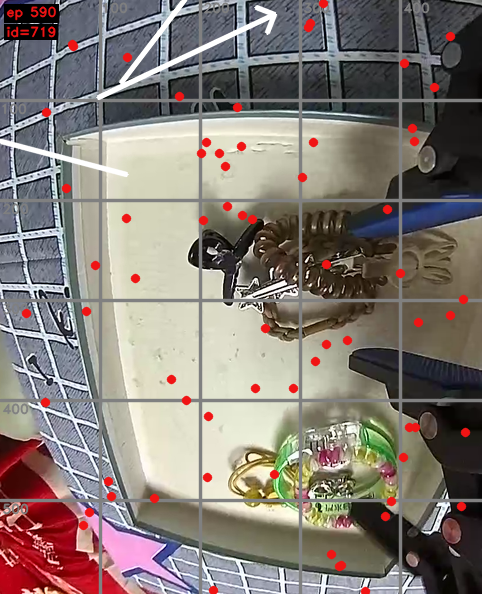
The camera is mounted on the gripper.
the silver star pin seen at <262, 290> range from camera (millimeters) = 165
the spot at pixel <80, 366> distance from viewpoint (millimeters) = 243
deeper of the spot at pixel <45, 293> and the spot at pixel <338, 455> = spot at pixel <45, 293>
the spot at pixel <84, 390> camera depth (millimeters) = 253
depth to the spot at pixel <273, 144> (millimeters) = 157
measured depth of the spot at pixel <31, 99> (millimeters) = 187
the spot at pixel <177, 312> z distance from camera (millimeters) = 200
